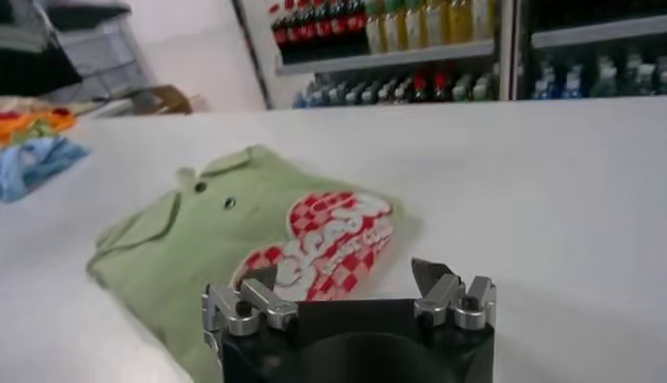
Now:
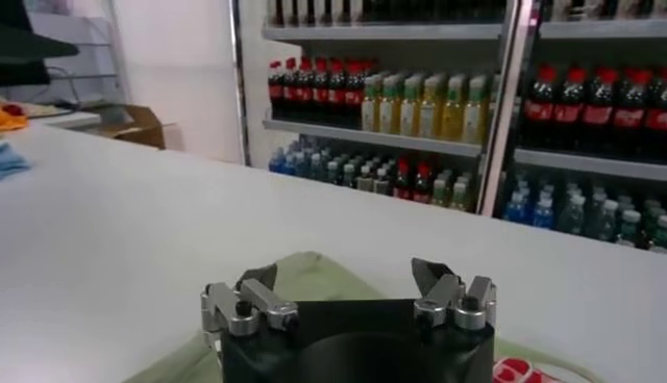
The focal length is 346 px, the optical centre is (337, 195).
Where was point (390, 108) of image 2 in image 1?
[395, 24]
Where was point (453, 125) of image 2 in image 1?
[463, 25]
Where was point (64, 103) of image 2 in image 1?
[98, 98]
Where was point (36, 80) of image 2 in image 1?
[69, 81]
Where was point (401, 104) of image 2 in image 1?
[405, 16]
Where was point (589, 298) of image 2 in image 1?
[567, 149]
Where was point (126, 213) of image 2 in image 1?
[171, 169]
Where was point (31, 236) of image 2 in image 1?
[107, 200]
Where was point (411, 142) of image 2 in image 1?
[422, 54]
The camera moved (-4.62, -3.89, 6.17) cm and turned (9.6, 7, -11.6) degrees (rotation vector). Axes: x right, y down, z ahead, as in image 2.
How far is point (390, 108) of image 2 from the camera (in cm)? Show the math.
Same point in image 1: (395, 24)
Lens distortion: small
Without the rotation = (395, 24) rotated by (-9.6, -7, 11.6) degrees = (375, 103)
Parallax in x = 375 − 390 = -15 px
Pixels from centre = 375 − 337 = 38 px
Depth = (focal length × move right − pixels from centre × move ahead) ÷ parallax = (346 × (-4.62) − 38 × 6.17) ÷ (-15) = (-1598.52 − 234.46) ÷ (-15) = -1832.98 ÷ (-15) = 122.2 cm
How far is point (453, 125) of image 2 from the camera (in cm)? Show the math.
Same point in image 1: (463, 25)
Lens distortion: small
Without the rotation = (463, 25) rotated by (-9.6, -7, 11.6) degrees = (434, 118)
Parallax in x = 434 − 453 = -19 px
Pixels from centre = 434 − 337 = 97 px
Depth = (focal length × move right − pixels from centre × move ahead) ÷ parallax = (346 × (-4.62) − 97 × 6.17) ÷ (-19) = (-1598.52 − 598.49) ÷ (-19) = -2197.01 ÷ (-19) = 115.6 cm
